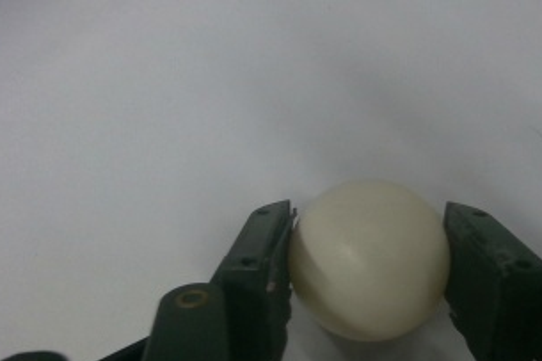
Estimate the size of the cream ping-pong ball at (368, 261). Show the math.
Physical size ~ 3.5 cm
Endpoints: (368, 180), (368, 340)
Size in pixels = 340 - 180 = 160 px
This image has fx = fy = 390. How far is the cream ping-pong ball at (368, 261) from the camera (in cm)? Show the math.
Distance = focal length * physical size / size in pixels = 390 * 3.5 / 160 = 8.5 cm
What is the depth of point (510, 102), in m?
0.132
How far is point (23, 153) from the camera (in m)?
0.135
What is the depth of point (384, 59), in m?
0.140
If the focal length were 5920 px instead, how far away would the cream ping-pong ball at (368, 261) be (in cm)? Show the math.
Distance = focal length * physical size / size in pixels = 5920 * 3.5 / 160 = 129.5 cm
